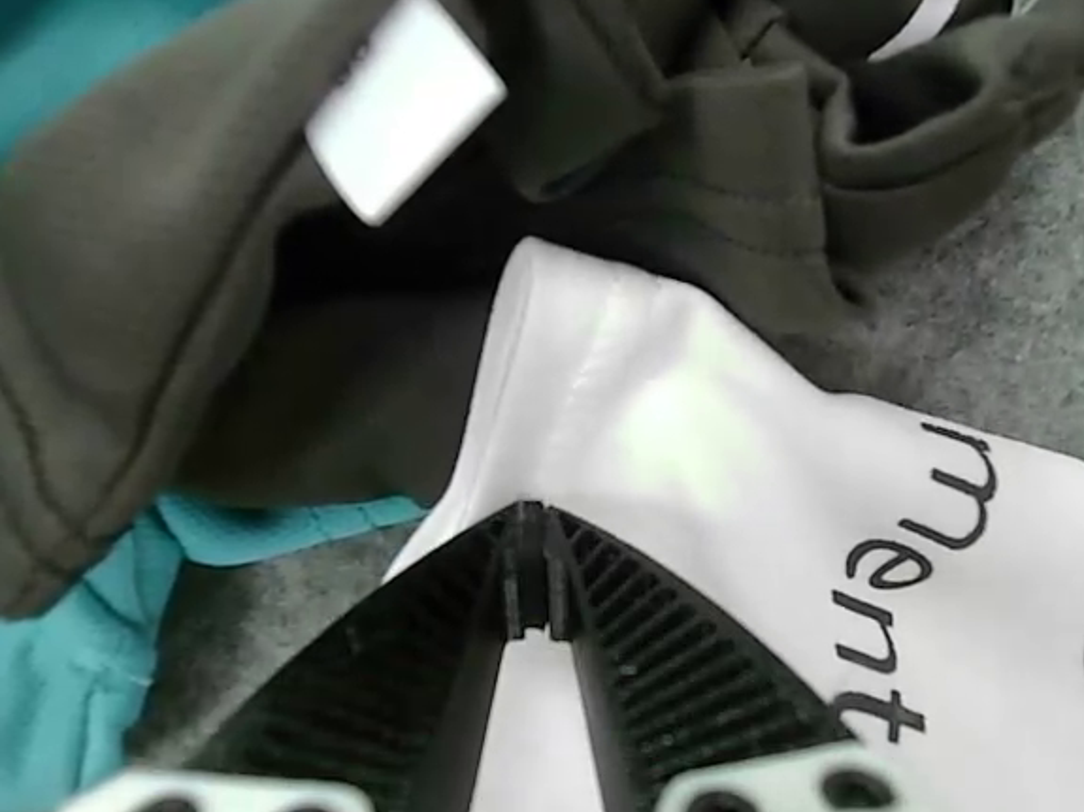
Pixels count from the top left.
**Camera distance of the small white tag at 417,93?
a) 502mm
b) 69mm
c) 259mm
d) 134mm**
b) 69mm

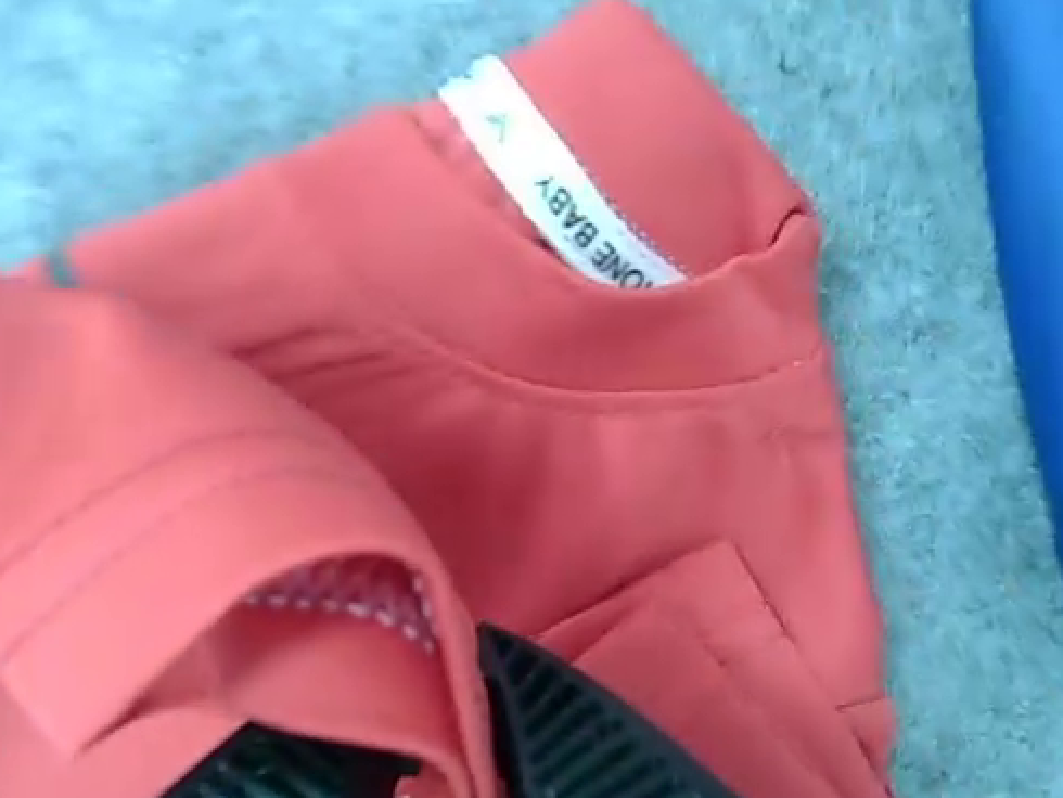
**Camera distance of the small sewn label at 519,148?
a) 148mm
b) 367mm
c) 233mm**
a) 148mm

